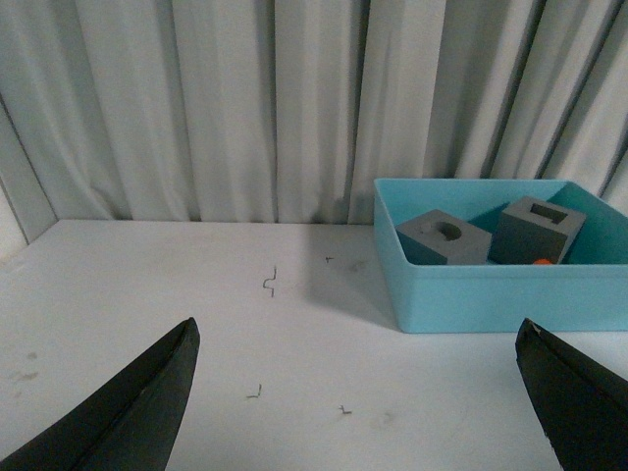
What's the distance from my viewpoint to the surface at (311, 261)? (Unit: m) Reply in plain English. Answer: The surface at (311, 261) appears at a camera distance of 0.586 metres.
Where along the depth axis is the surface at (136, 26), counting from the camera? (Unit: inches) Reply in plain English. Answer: In camera coordinates, the surface at (136, 26) has a depth of 19.6 inches.
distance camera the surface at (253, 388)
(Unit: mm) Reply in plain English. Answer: From where the picture was taken, the surface at (253, 388) is about 396 millimetres away.
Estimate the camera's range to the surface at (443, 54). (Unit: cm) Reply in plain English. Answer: Measured from the camera, the surface at (443, 54) is 53.8 centimetres away.
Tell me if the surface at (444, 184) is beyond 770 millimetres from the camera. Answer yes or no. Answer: No
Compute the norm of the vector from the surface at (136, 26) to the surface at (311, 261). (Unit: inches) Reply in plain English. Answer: In the real scene, the surface at (136, 26) and the surface at (311, 261) are separated by 15.3 inches, point to point.
